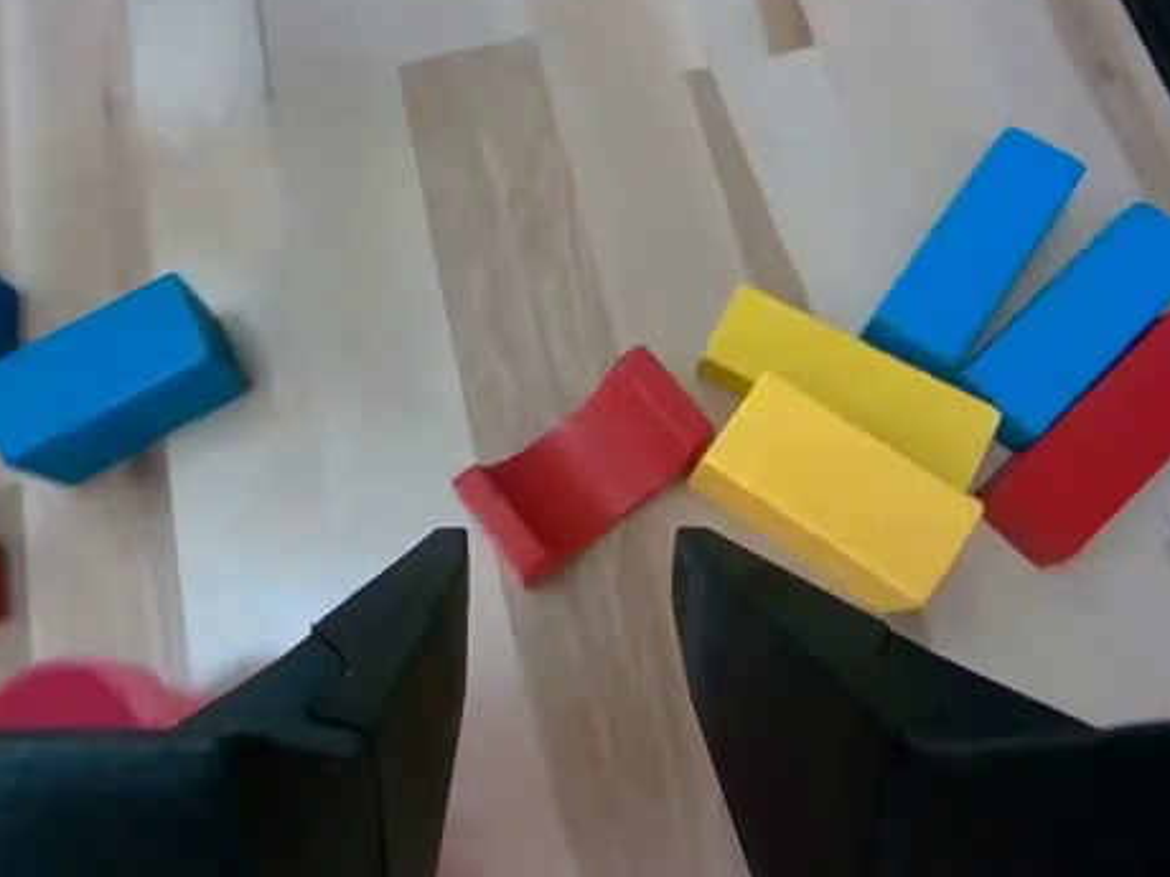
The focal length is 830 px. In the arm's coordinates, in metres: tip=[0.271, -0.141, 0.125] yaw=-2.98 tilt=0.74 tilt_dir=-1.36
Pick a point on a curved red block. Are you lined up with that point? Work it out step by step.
Curved red block: pixel (588, 463)
Spot straight below the gripper: (552, 670)
Error right in the image ≈ 0.011 m
Error up in the image ≈ 0.051 m
Image right, in the arm's axes = (cos(yaw), sin(yaw)) = (cos(-2.98), sin(-2.98)) = (-0.987, -0.161)
Image up, in the arm's axes = (-sin(yaw), cos(yaw)) = (0.161, -0.987)
Move = error right · image right + error up · image up = 0.011 · (-0.987, -0.161) + 0.051 · (0.161, -0.987) = (-0.003, -0.052) m
Target = tip + move = (0.271, -0.141) + (-0.003, -0.052) = (0.268, -0.193) m
Length of the move = √((-0.003)² + (-0.052)²) = 0.052 m
Lined up (within 0.02 m)? 0.052 ≥ 0.02, so no
